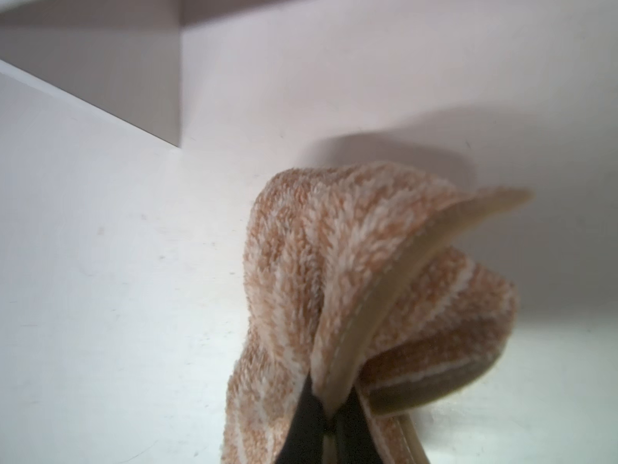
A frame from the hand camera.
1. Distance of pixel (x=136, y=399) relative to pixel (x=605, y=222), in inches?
12.6 inches.
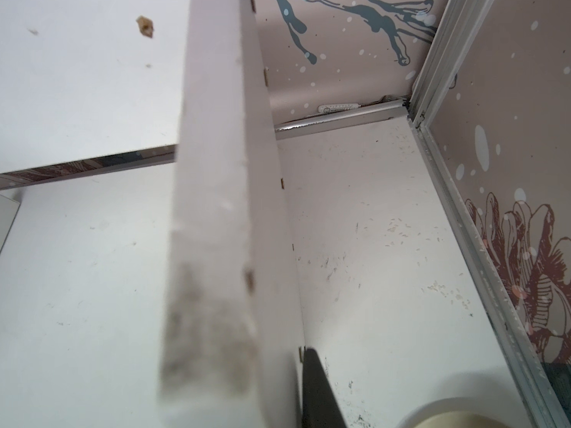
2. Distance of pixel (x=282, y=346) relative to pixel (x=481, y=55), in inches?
19.2 inches.
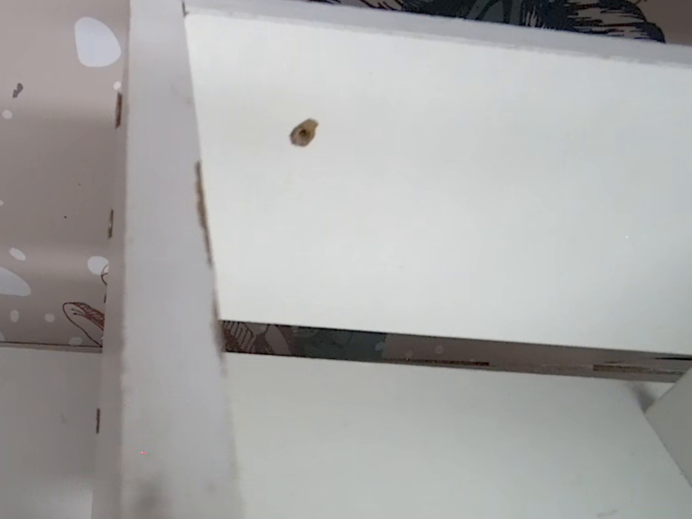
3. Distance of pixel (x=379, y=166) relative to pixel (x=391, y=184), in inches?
0.2 inches.
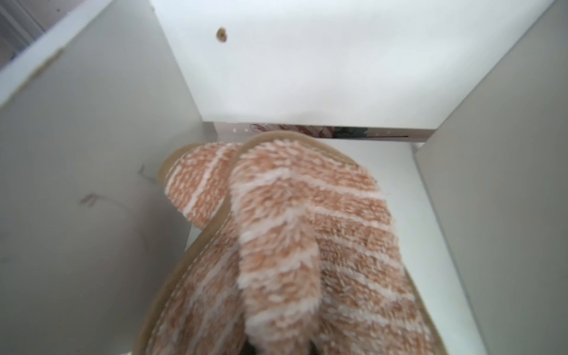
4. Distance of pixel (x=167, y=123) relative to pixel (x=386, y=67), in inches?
4.8 inches.
